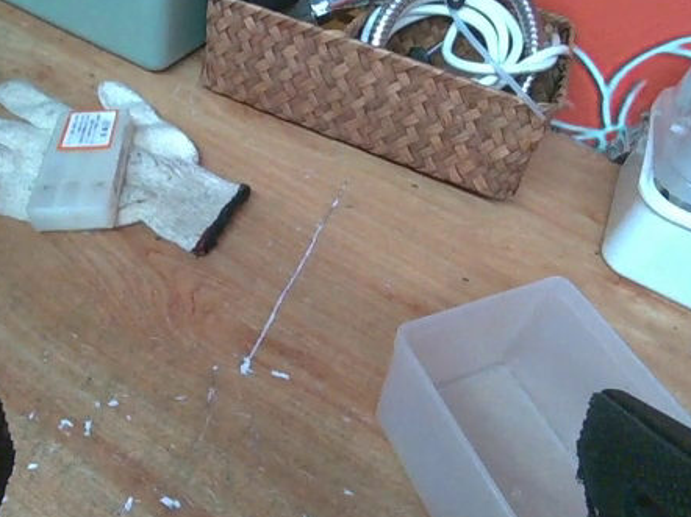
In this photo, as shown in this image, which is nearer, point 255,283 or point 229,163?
point 255,283

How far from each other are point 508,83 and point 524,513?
255mm

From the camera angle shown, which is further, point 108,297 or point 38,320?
point 108,297

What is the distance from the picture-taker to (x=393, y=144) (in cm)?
44.4

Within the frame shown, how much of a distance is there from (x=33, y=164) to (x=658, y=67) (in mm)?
501

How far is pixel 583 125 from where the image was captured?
0.582m

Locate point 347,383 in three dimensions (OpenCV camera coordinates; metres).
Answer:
(0.000, 0.067, 0.337)

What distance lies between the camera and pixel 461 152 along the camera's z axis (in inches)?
16.94

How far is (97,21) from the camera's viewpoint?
45.1cm

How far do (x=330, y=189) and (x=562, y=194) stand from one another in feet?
0.626

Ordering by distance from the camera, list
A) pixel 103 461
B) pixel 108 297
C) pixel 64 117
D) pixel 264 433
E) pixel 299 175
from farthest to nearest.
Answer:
pixel 299 175
pixel 64 117
pixel 108 297
pixel 264 433
pixel 103 461

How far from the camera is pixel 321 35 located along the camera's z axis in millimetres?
407

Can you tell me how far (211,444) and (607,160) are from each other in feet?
1.378

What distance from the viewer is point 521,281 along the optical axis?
1.378ft

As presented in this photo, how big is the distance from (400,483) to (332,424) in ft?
0.142

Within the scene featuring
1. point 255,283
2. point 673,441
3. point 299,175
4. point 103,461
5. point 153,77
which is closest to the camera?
point 673,441

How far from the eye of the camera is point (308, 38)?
41.2cm

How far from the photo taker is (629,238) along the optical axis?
1.390ft

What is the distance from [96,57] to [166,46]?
0.228 feet

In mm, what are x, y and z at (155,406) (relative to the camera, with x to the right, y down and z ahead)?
(-95, 74, 300)

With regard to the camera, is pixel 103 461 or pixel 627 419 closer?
pixel 627 419

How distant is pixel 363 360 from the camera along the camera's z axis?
349mm

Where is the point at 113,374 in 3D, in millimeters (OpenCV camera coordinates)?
(-119, 59, 305)
